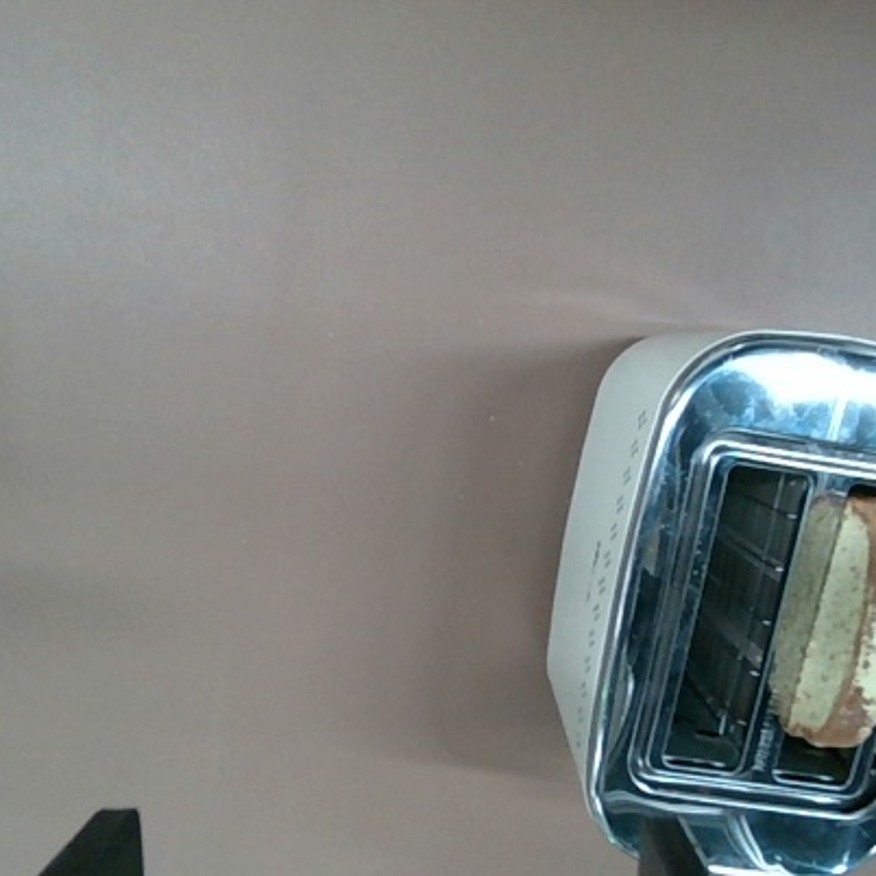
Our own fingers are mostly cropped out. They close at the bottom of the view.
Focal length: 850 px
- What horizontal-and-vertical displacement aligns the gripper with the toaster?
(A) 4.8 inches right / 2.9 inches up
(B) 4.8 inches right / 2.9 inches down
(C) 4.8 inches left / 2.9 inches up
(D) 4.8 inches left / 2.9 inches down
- (A)
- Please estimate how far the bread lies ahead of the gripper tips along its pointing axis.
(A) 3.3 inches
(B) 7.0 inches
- (B)
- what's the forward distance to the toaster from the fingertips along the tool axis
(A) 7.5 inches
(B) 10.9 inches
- (A)
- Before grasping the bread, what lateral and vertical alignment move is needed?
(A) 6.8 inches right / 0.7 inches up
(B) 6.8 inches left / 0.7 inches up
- (A)
